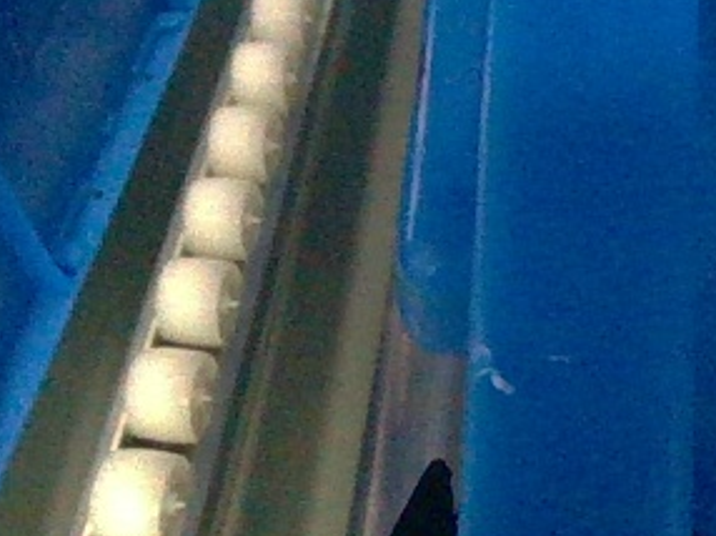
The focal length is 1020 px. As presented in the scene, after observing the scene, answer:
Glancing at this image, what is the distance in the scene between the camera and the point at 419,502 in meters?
0.08

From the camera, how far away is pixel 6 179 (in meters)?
0.30

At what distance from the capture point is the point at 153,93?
15.04 inches

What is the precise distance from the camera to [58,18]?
1.059ft

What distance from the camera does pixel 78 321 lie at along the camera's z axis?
36.4 centimetres

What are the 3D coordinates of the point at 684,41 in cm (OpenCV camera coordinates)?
(2.3, -1.6, 6.9)

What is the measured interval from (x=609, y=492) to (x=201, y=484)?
0.866ft

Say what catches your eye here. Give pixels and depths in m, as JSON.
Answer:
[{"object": "roller rail", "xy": [194, 289], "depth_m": 0.346}]

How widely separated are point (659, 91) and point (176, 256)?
0.996 ft

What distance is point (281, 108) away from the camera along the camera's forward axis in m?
0.40

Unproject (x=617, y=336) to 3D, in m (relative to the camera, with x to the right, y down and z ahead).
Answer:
(0.017, 0.005, 0.066)

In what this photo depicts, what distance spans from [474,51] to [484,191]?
0.01 meters

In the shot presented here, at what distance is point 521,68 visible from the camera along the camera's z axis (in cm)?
7.1

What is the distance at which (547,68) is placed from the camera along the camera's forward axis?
7.0 centimetres

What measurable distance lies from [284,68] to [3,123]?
138 millimetres
